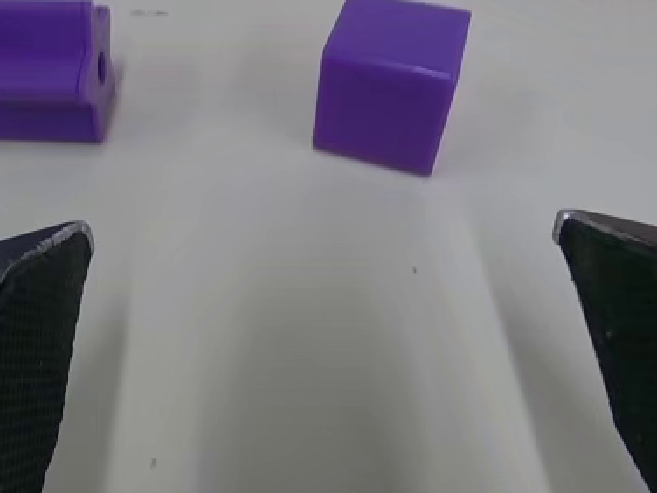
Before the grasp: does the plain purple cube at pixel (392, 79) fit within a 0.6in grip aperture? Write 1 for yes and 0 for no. 0
